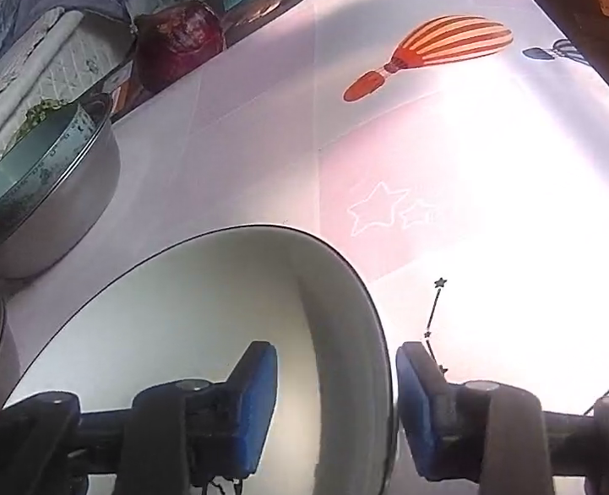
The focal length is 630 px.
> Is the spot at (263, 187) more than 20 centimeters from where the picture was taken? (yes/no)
Yes
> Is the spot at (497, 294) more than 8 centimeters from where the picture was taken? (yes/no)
Yes
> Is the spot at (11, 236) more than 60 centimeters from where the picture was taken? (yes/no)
No
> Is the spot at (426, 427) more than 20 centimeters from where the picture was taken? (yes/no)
No
